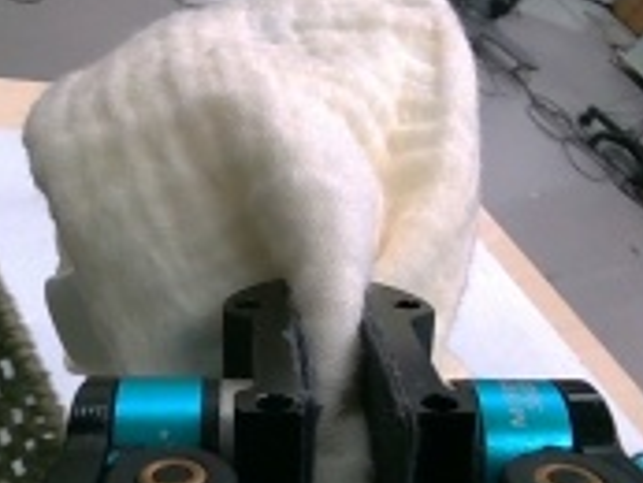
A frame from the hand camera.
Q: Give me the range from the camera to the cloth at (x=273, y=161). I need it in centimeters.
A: 11.4cm.
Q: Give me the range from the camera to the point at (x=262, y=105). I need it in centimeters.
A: 11.9cm.
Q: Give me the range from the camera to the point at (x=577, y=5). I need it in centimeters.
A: 488.1cm.
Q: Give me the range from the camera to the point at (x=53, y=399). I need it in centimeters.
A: 21.2cm.
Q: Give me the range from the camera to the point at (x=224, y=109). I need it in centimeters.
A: 12.1cm.
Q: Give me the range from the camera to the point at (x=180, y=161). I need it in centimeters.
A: 12.4cm.
